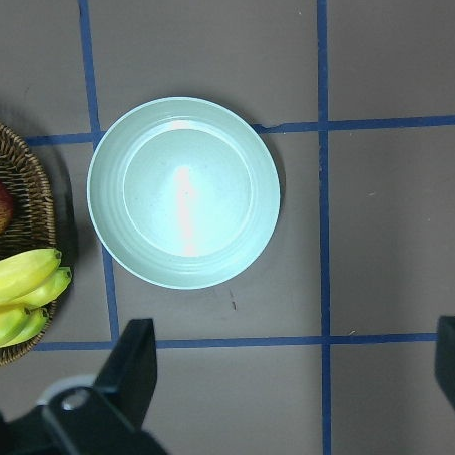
Right now, the plate near 183,189 is 0.35 meters from the gripper tips.
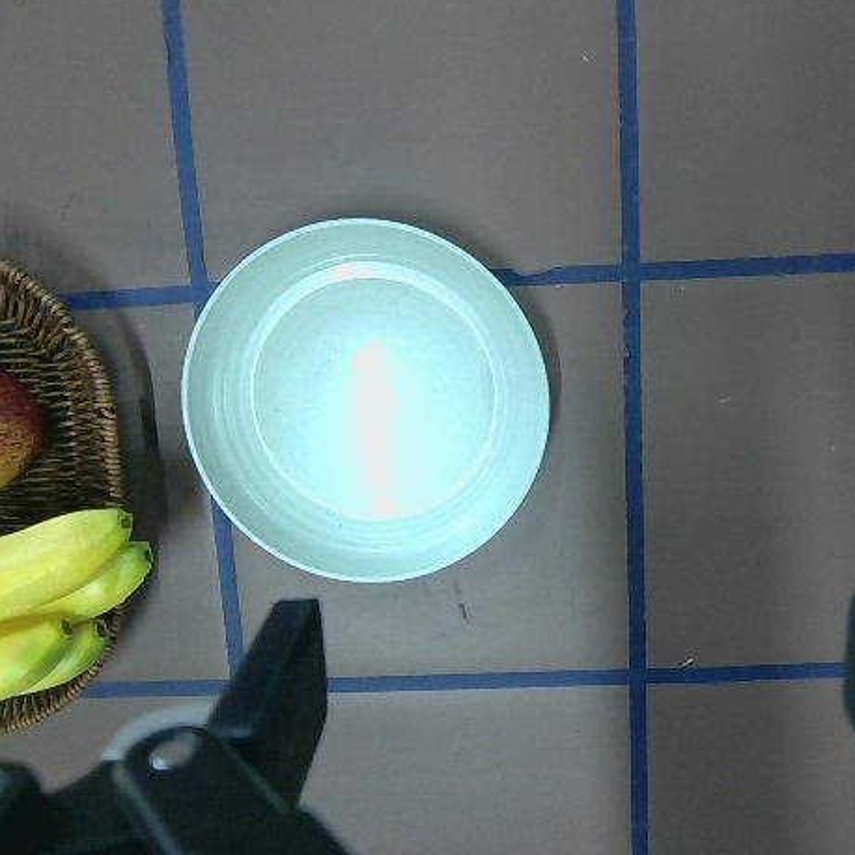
Right now, the plate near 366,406 is 0.34 meters from the gripper tips.
